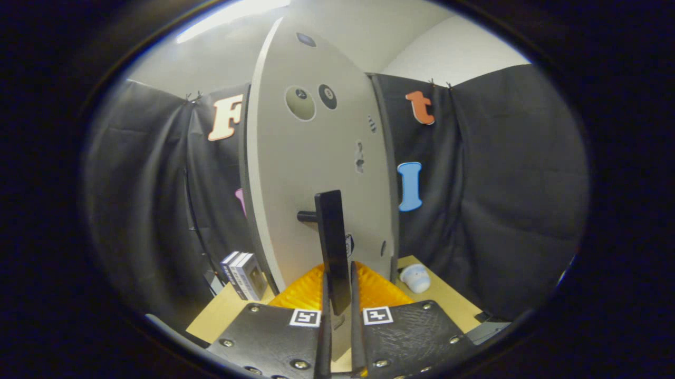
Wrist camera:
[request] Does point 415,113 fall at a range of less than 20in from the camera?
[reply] no
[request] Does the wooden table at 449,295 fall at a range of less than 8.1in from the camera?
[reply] no
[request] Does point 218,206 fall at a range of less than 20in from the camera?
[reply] no
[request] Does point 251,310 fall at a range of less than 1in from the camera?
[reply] no
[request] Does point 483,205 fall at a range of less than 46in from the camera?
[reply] yes
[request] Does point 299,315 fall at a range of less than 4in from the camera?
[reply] yes
